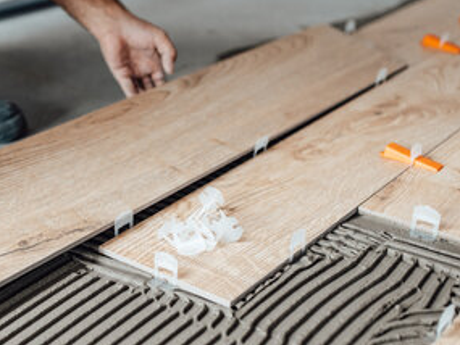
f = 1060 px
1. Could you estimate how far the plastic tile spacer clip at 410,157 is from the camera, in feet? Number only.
5.3
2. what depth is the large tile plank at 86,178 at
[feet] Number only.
5.1
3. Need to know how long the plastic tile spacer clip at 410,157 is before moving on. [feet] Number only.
0.3
